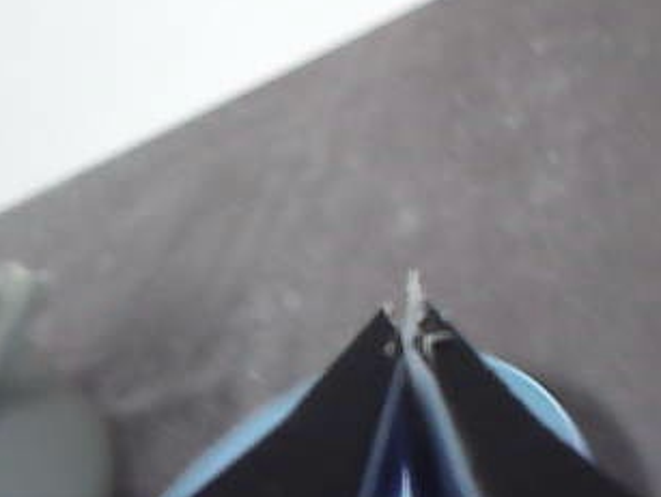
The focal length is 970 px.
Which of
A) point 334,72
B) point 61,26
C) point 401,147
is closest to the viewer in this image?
point 401,147

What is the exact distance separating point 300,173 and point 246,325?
0.514 ft

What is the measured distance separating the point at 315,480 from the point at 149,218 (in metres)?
0.680

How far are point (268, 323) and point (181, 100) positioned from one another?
17.09 inches

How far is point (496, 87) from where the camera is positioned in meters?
0.588

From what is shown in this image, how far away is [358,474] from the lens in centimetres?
8.8

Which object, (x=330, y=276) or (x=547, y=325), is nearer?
(x=547, y=325)

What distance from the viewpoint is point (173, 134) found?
2.932 feet

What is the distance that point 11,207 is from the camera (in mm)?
998

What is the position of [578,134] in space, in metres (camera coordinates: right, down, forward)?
(0.127, -0.058, 0.488)

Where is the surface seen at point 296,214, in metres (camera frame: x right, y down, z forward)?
(-0.021, -0.022, 0.608)

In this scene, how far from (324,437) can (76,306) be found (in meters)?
0.623

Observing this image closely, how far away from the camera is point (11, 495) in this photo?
1.254 ft

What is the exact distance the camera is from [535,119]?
0.527 meters

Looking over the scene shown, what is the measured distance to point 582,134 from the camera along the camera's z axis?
0.485m

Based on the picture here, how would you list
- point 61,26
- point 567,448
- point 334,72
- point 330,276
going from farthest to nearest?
point 61,26 > point 334,72 > point 330,276 > point 567,448

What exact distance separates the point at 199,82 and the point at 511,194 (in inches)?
18.70

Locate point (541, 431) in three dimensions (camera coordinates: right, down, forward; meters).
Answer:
(0.021, 0.018, 0.096)

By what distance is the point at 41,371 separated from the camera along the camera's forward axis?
1.411 ft

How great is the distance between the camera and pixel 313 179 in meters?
0.635

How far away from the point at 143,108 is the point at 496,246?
0.543 metres

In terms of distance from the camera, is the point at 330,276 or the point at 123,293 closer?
the point at 330,276

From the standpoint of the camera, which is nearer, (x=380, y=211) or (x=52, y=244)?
(x=380, y=211)
